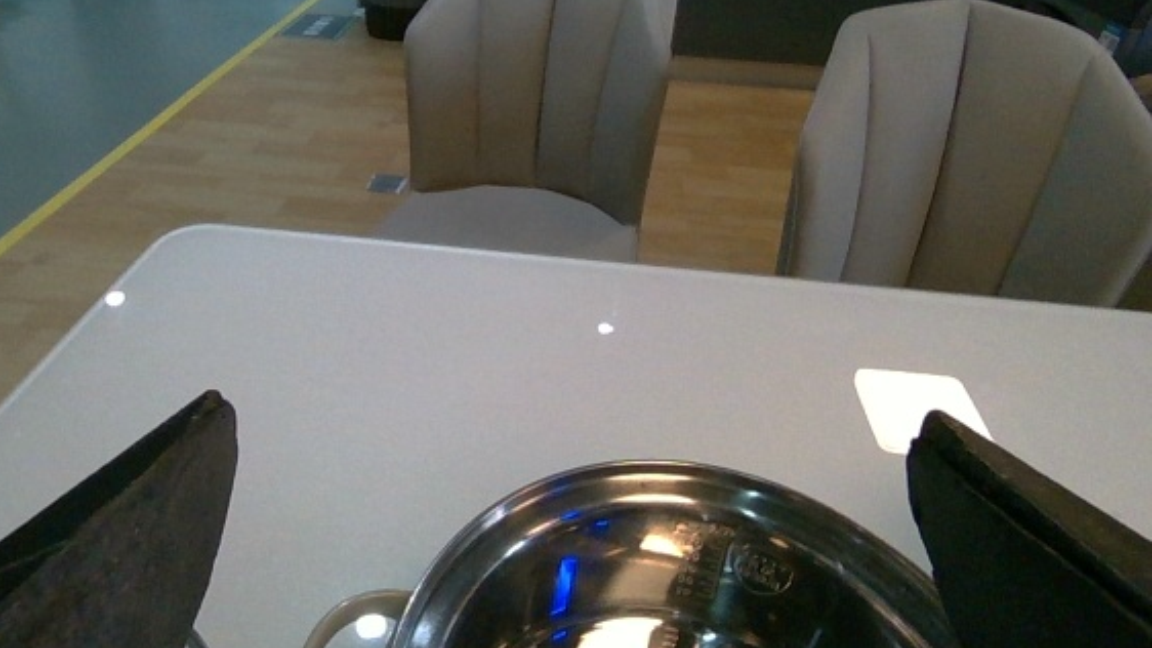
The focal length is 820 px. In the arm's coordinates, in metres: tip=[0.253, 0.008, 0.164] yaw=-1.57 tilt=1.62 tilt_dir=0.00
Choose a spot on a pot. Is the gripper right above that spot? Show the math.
Pot: at (456, 573)
Going straight down, the gripper lands: below the picture
Gap right in the picture ≈ -0.017 m
Gap up in the picture ≈ 0.160 m
Picture right, in the arm's axes = (cos(yaw), sin(yaw)) = (cos(-1.57), sin(-1.57)) = (0.001, -1.000)
Picture up, in the arm's axes = (-sin(yaw), cos(yaw)) = (1.000, 0.001)
Move = gap right × picture right + gap up × picture up = -0.017 × (0.001, -1.000) + 0.160 × (1.000, 0.001) = (0.160, 0.017) m
Goal = tip + move = (0.253, 0.008) + (0.160, 0.017) = (0.413, 0.025) m
Distance to move = √(0.160² + 0.017²) = 0.161 m
Lined up (within 0.02 m)? 0.161 ≥ 0.02, so no
